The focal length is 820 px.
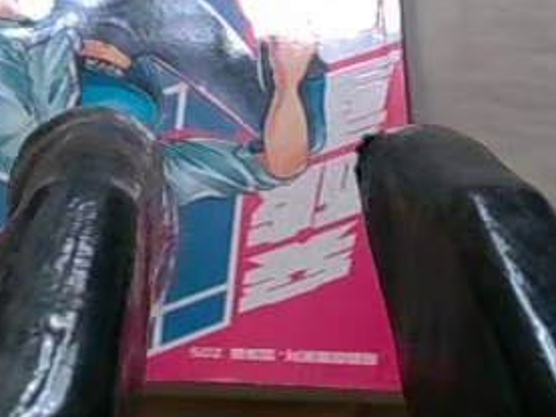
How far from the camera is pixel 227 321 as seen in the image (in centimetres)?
21.2

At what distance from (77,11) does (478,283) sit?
0.227 m

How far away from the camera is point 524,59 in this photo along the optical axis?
27.9cm

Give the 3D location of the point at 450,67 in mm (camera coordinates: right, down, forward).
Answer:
(59, -49, 276)

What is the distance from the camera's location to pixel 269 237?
22.4 cm

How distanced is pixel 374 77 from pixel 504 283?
19.1cm

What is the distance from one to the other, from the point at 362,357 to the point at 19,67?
141mm

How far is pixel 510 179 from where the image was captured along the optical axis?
0.077 metres

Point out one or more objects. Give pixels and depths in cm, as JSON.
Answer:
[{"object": "comic book", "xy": [185, 127], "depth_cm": 24.2}]

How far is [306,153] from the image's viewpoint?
0.780 ft

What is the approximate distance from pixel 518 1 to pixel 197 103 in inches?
5.16

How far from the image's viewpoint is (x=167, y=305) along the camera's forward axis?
21.4 centimetres

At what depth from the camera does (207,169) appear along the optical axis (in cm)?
23.5

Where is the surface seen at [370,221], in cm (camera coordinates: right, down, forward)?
(1.3, 0.2, 11.5)

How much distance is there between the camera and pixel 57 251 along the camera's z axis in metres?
0.065
